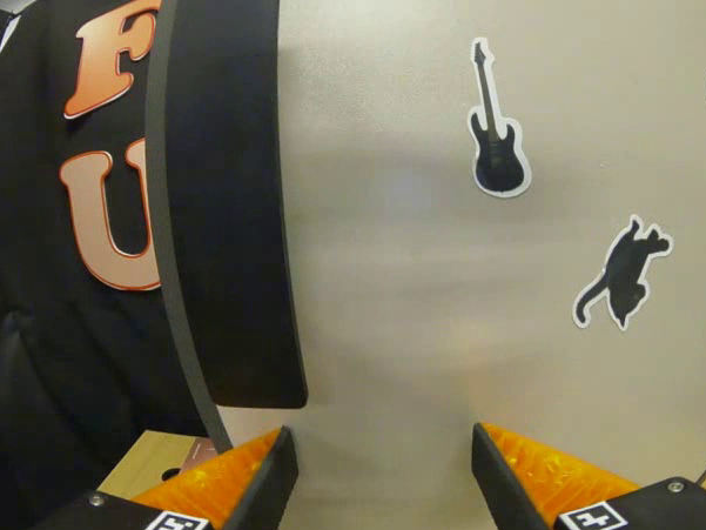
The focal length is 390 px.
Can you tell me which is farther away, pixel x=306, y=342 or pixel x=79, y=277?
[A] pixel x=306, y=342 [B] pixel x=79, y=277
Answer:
B
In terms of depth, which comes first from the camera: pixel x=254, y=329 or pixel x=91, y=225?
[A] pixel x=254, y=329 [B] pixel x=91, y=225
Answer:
A
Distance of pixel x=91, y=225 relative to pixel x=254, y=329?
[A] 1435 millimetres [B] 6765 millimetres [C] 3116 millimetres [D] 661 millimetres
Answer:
D
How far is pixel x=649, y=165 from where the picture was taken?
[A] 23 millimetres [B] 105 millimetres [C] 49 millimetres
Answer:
B
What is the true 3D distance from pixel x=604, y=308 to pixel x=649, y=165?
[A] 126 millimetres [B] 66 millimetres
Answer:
B
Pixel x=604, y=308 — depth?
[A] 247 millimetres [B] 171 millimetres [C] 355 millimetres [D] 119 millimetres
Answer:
D
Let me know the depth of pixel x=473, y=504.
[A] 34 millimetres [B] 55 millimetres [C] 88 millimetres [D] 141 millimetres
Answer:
D
